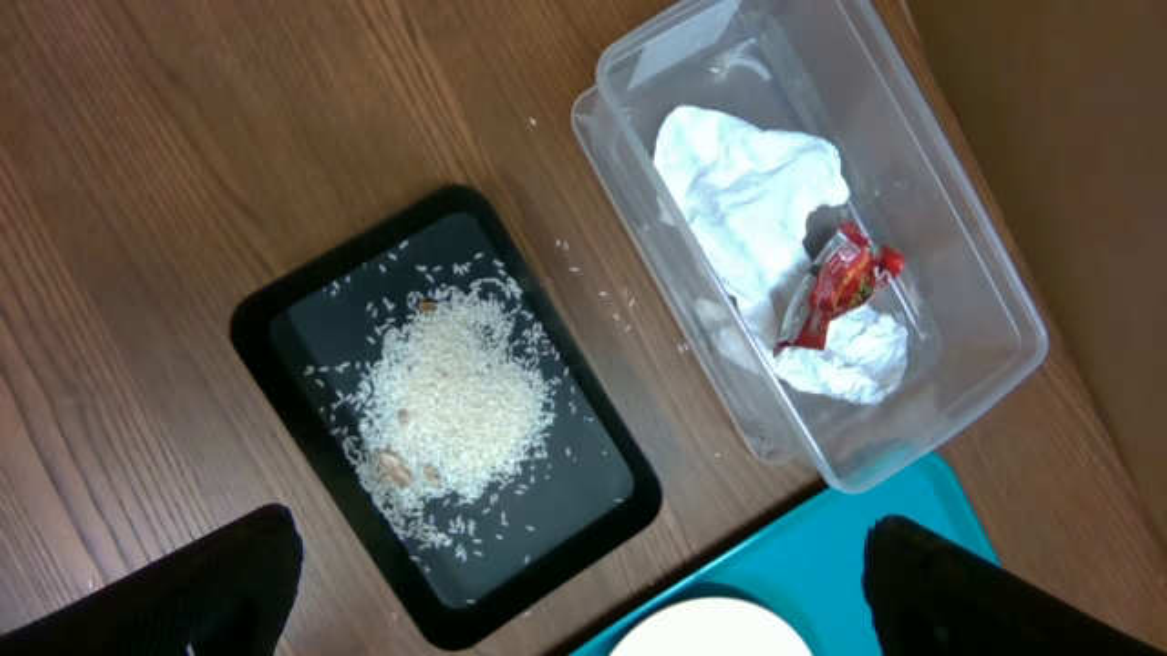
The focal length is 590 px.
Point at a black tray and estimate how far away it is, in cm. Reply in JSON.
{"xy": [301, 321], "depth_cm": 40.8}
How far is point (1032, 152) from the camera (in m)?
0.468
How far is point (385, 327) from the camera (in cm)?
41.7
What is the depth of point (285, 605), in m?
0.092
